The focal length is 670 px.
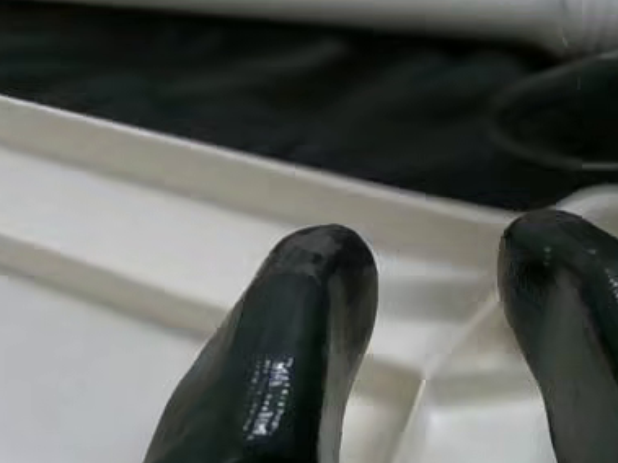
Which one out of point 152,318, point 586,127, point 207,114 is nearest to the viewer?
point 586,127

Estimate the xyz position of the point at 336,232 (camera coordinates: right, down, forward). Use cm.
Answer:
(0.4, 0.0, 9.5)

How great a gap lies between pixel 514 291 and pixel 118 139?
0.162 metres

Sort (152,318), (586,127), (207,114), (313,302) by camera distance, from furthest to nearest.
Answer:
(207,114) > (152,318) > (586,127) > (313,302)

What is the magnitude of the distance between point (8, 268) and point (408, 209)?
0.131 meters

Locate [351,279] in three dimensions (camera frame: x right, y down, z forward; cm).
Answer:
(0.6, 0.6, 8.7)

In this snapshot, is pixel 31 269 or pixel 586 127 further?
pixel 31 269

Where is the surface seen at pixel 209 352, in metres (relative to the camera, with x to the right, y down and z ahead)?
(-0.010, 0.013, 0.071)

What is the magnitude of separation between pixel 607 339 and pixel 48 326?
178 millimetres

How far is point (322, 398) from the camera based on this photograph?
0.064 meters

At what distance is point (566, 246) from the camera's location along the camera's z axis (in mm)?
77

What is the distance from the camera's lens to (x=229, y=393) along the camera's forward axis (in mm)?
63

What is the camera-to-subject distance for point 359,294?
0.292 feet

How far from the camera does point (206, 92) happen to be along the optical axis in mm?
263

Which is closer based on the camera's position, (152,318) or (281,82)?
(152,318)

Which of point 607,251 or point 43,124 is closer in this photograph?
point 607,251

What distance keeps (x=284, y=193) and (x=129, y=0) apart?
0.522 feet

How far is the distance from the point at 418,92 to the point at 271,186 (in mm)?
74

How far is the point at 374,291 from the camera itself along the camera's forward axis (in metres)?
0.098

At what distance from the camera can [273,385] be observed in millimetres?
63

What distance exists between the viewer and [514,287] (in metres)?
0.093

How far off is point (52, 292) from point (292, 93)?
0.109 meters

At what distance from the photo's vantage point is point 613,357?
0.062 m
